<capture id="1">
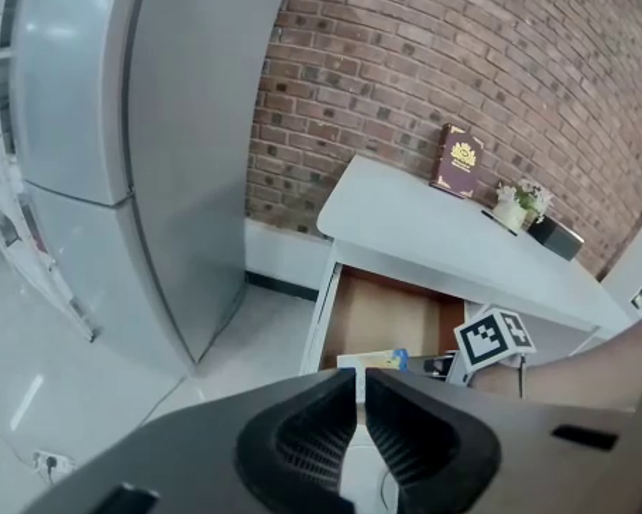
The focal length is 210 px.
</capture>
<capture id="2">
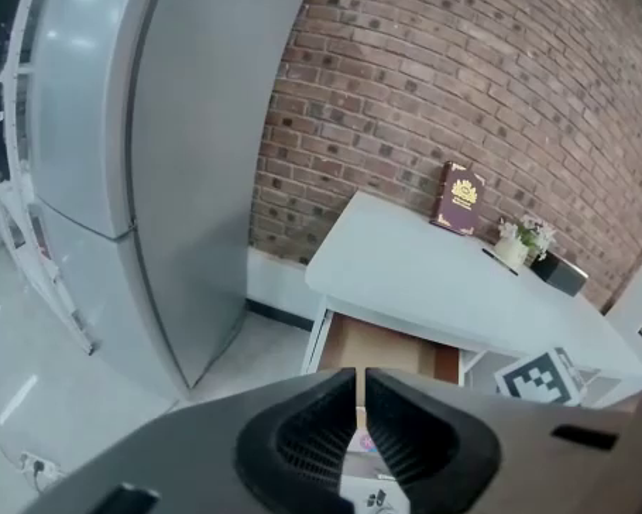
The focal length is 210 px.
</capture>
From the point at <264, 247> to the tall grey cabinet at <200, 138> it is 60 cm.
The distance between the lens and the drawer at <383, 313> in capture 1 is 46 cm.
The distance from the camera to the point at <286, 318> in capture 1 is 105 cm.
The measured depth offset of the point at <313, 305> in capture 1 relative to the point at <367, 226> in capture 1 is 85 cm.
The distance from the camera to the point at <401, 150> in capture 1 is 68 cm.
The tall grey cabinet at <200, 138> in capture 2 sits 43 cm from the camera.
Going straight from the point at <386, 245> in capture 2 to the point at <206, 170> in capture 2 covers 47 cm.
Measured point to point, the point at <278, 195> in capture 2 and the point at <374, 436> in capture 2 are 86 cm apart.
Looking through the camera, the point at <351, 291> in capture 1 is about 48 cm away.
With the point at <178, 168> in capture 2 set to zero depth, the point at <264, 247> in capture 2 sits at 58 cm.
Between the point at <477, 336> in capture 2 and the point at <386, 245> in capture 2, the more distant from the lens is the point at <386, 245> in capture 2.
